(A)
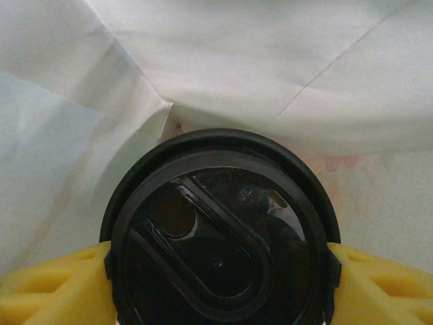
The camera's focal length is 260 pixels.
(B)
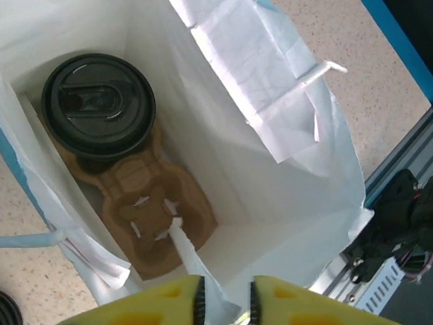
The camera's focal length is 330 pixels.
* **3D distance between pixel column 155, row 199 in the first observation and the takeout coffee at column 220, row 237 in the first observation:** 2.3 cm
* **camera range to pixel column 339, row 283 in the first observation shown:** 7.6 cm
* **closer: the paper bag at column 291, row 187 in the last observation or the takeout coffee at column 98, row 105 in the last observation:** the paper bag
